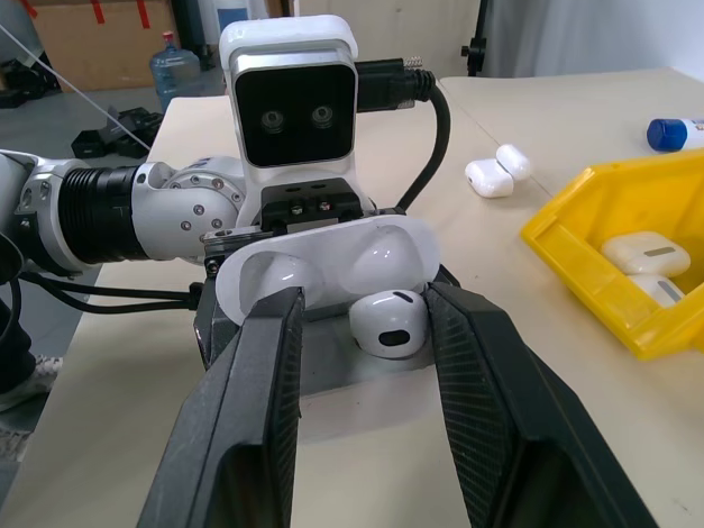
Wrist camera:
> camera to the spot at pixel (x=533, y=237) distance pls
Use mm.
Approx. 311 mm
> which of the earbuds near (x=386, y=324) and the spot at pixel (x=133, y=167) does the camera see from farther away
The spot at pixel (x=133, y=167)
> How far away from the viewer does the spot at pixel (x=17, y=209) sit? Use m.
Approx. 0.228 m
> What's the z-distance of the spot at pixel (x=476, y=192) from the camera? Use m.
Approx. 0.418 m
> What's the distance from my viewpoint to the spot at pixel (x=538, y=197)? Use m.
Approx. 0.410 m
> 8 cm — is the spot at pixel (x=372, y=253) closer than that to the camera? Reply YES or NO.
NO
